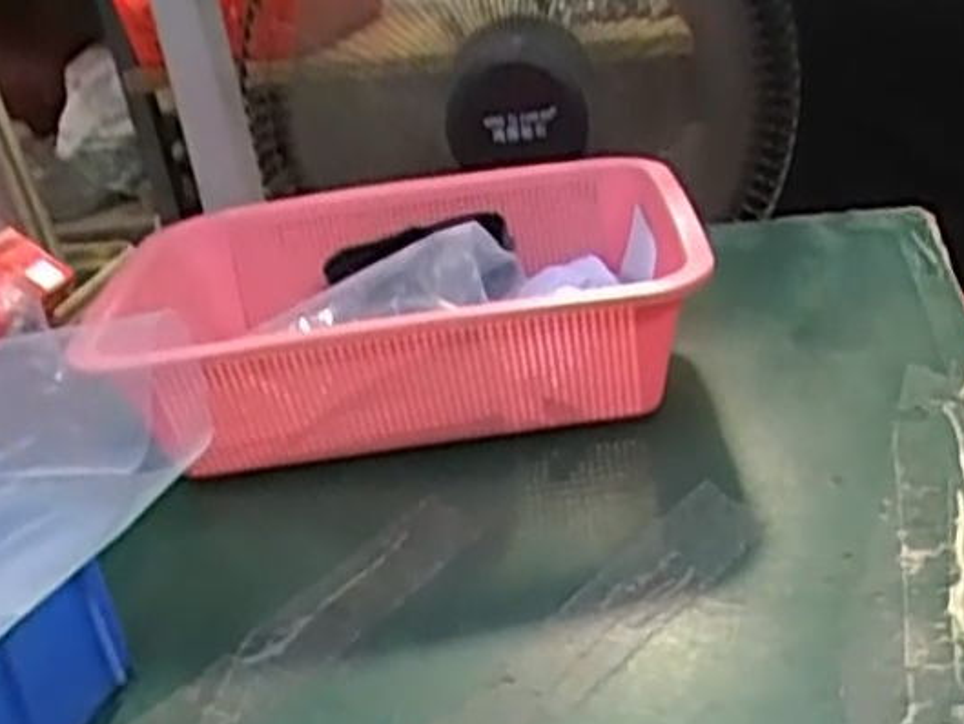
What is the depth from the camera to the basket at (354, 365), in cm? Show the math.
Edges: (73, 357), (714, 269)
Actual span across the view ≈ 33.8 cm
Apparent span = √((714 - 73)² + (357 - 269)²) = 647 px
Focal length ≈ 1200 px
Depth = focal length · actual span / apparent span = 1200 · 33.8 / 647 = 62.7 cm
